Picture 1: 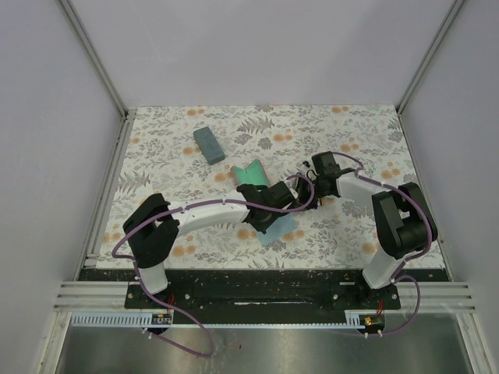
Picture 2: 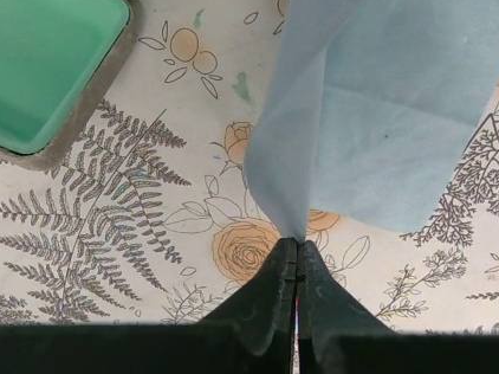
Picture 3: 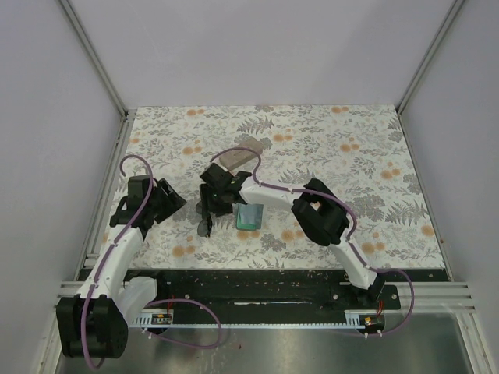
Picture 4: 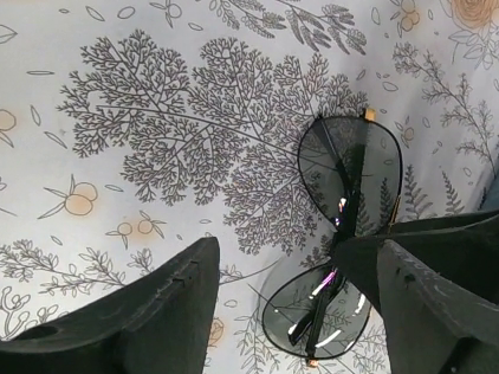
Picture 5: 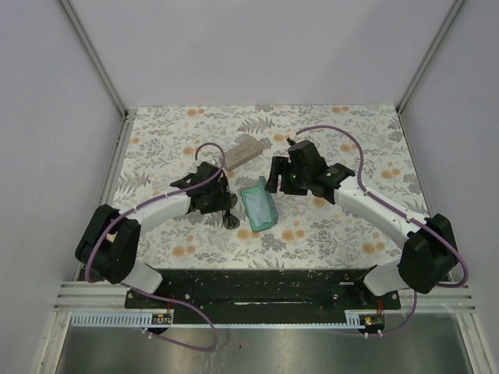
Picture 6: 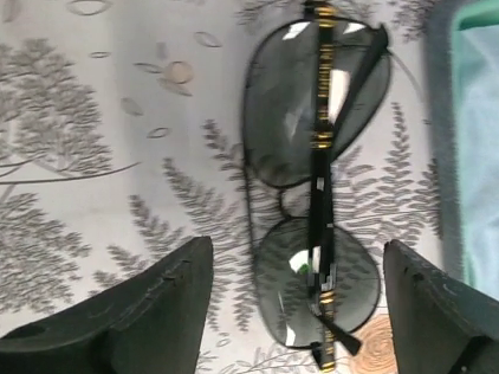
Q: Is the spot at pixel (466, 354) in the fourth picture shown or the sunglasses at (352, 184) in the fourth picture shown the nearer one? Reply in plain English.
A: The spot at pixel (466, 354) in the fourth picture shown is in front.
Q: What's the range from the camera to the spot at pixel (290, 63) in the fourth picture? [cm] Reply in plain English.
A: That's 22.9 cm.
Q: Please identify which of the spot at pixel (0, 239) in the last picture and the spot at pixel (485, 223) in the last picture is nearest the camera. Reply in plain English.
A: Looks like the spot at pixel (0, 239) in the last picture.
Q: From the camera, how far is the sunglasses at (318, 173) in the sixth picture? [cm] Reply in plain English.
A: About 16.5 cm.
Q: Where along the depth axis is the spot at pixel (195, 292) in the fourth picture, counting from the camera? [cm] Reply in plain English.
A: It's roughly 11.9 cm from the lens.
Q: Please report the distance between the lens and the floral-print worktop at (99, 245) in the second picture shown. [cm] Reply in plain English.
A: The camera is 24.0 cm from the floral-print worktop at (99, 245) in the second picture shown.
